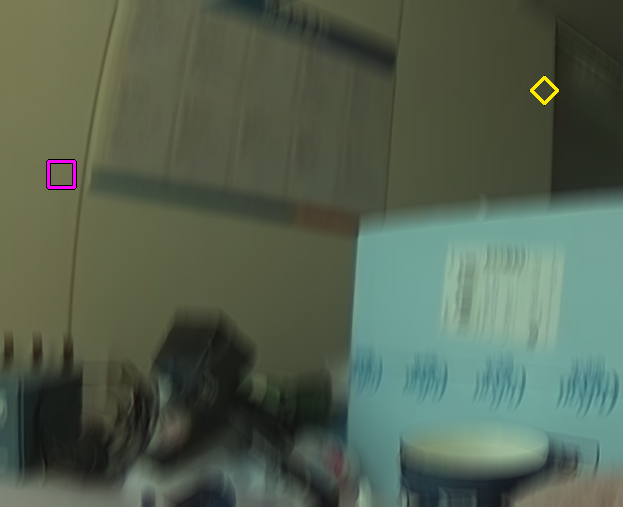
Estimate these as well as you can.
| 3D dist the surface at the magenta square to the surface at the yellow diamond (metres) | 2.5 |
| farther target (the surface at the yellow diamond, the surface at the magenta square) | surface at the yellow diamond |
